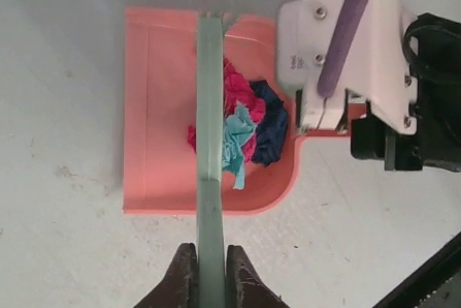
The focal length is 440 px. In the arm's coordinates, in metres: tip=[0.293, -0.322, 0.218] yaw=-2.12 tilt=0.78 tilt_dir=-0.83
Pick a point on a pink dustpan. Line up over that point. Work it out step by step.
Pink dustpan: pixel (154, 105)
Where the gripper would land: (151, 187)
Error right in the image ≈ 0.003 m
Error up in the image ≈ 0.062 m
Image right, in the arm's axes = (cos(yaw), sin(yaw)) = (cos(-2.12), sin(-2.12)) = (-0.522, -0.853)
Image up, in the arm's axes = (-sin(yaw), cos(yaw)) = (0.853, -0.522)
Move = error right × image right + error up × image up = 0.003 × (-0.522, -0.853) + 0.062 × (0.853, -0.522) = (0.051, -0.035) m
New position = tip + move = (0.293, -0.322) + (0.051, -0.035) = (0.344, -0.357) m
Distance to move = √(0.051² + (-0.035)²) = 0.062 m
Already lined up (within 0.02 m)? 0.062 ≥ 0.02, so no
